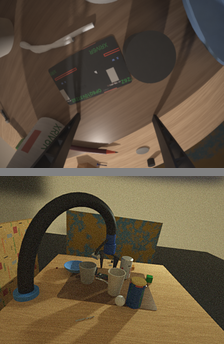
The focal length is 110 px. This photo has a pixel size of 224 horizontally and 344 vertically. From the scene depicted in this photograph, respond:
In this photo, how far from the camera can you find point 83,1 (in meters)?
0.087

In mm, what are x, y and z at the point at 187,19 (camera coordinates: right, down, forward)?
(82, -70, 86)

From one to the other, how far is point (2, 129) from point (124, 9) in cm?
43.0

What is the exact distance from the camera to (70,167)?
0.234 meters

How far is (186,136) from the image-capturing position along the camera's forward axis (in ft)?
0.530

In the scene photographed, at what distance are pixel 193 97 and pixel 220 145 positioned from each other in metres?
0.392

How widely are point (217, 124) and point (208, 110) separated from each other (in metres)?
0.078

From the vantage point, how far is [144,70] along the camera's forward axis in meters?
0.073

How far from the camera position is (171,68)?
72 mm

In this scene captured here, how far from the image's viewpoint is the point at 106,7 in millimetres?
89

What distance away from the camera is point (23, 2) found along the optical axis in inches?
3.19

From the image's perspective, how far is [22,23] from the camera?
0.304 ft

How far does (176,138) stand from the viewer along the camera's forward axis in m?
0.163

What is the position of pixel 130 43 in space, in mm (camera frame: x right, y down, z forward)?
(12, -26, 67)

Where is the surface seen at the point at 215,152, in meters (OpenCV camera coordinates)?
(0.399, 0.265, 0.228)
